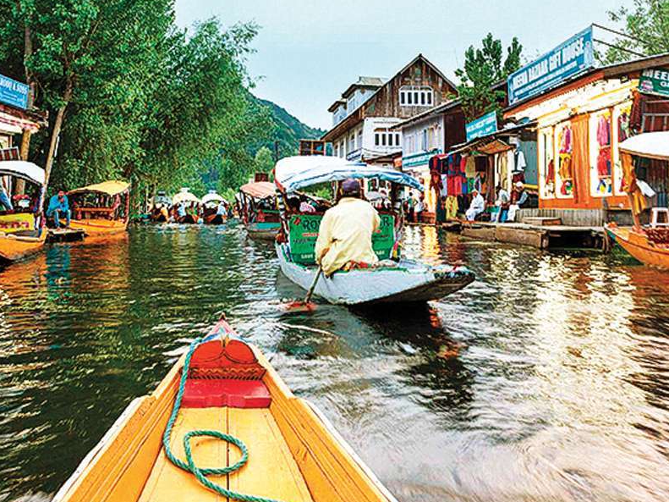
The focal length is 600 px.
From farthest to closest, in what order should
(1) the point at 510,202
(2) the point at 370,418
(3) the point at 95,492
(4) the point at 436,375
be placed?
1. (1) the point at 510,202
2. (4) the point at 436,375
3. (2) the point at 370,418
4. (3) the point at 95,492

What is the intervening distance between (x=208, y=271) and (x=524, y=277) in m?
6.46

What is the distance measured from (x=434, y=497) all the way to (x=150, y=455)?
155 cm

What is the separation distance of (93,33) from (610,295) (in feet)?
61.0

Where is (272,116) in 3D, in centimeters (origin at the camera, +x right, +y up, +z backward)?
(-718, 1553, -6842)

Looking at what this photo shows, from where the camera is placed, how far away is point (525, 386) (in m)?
5.20

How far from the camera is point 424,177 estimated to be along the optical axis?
35883mm

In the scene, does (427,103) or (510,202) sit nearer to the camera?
(510,202)

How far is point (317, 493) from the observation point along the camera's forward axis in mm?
2349

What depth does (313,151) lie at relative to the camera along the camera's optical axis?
5095cm

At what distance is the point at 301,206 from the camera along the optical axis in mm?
15633

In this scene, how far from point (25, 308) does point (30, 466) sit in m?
5.22

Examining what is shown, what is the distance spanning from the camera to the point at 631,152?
10.7m

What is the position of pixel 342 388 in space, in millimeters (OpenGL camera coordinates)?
(55, -1143, -5051)

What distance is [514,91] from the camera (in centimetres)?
2363

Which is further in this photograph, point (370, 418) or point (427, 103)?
point (427, 103)

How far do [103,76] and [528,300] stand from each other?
17.7 m

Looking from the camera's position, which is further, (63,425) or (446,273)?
(446,273)

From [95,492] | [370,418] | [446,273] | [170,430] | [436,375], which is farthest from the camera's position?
[446,273]

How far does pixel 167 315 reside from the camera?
7.93m

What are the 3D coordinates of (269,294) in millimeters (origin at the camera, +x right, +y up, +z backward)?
(-1074, -699, -9776)

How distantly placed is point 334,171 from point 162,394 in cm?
792

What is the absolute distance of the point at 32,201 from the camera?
67.1 ft
